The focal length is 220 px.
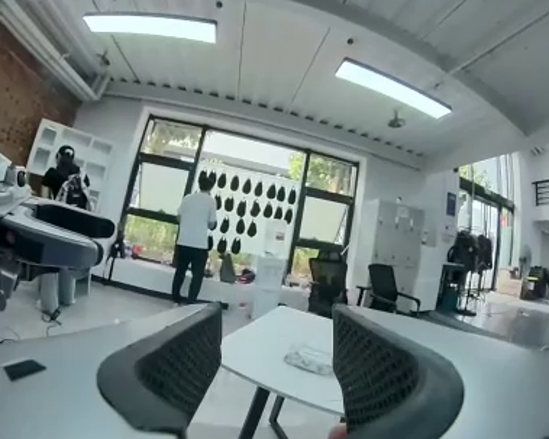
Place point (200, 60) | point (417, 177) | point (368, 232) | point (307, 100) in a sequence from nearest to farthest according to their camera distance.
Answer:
point (200, 60), point (307, 100), point (368, 232), point (417, 177)

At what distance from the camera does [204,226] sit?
2532mm

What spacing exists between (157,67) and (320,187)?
3.03m

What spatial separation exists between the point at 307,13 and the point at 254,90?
60.31 inches

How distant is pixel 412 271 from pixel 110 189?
4628mm

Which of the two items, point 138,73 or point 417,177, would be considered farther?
point 417,177

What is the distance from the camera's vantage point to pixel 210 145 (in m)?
3.25

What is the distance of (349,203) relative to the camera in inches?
143.01

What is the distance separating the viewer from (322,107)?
270.0 centimetres

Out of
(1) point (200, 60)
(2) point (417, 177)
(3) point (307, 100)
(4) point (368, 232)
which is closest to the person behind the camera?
(1) point (200, 60)

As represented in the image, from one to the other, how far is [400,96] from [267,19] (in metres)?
1.38

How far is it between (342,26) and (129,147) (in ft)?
10.14

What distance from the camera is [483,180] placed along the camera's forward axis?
3881 mm

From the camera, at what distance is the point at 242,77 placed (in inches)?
92.21

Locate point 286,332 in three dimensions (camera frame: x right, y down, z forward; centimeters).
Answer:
(5.2, 53.1, 96.8)

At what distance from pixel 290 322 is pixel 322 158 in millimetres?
3050

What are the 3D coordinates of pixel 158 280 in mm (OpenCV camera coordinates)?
(-1585, 851, 2773)

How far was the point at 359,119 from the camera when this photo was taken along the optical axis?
9.110 ft

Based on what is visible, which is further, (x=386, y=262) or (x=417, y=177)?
(x=417, y=177)

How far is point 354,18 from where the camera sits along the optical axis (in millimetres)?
1163

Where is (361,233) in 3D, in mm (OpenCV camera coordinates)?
(1321, 232, 3183)

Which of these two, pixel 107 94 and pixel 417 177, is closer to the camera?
pixel 107 94

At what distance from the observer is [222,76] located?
236.0cm
